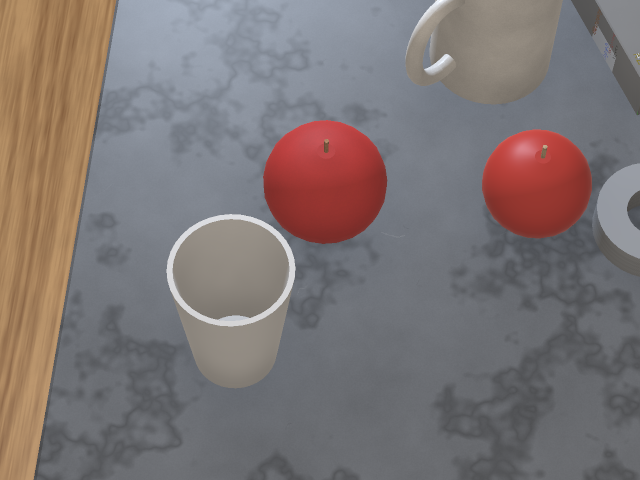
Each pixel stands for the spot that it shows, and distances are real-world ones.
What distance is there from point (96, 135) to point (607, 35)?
1.021 ft

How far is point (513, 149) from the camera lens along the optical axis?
3.318ft

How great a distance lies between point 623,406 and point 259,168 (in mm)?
252

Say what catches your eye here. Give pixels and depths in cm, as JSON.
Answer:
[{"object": "mug", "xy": [485, 47], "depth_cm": 104.3}]

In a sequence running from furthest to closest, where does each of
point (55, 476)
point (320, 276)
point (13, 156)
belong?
1. point (13, 156)
2. point (320, 276)
3. point (55, 476)

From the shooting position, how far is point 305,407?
3.243 ft

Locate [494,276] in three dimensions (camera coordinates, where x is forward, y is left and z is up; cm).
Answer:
(103.1, -9.9, -2.1)

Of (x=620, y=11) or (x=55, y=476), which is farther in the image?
(x=620, y=11)

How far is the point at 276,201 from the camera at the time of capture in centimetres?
100.5

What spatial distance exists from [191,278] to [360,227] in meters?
0.107

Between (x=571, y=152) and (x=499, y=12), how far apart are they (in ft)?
0.288

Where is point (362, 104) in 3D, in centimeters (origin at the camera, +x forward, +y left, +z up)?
(108.9, -2.5, 8.1)

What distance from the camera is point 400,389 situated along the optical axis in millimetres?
995

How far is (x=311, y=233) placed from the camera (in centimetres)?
100.6

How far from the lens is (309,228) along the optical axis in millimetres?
1002

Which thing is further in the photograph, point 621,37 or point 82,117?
point 82,117

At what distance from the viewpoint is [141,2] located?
3.692 feet

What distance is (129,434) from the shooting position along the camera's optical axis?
38.53 inches
